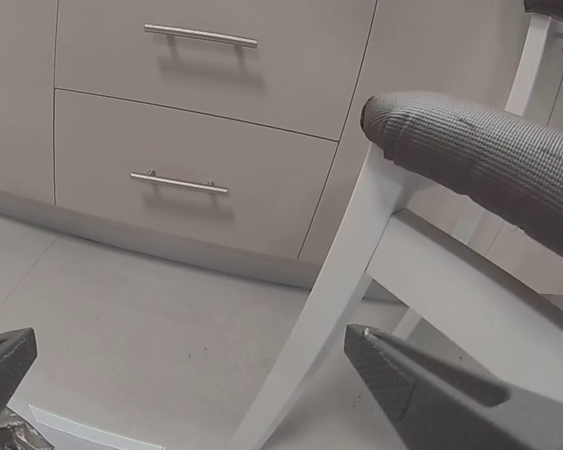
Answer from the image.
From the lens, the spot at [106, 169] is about 478 mm away.
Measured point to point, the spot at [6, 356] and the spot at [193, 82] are 435 mm apart.
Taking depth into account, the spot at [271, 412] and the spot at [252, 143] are 352 mm apart.
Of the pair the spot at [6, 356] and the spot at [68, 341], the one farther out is the spot at [68, 341].
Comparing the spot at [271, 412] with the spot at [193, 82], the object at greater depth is the spot at [193, 82].
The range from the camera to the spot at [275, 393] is 269 mm.
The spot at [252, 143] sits 483 mm from the camera.
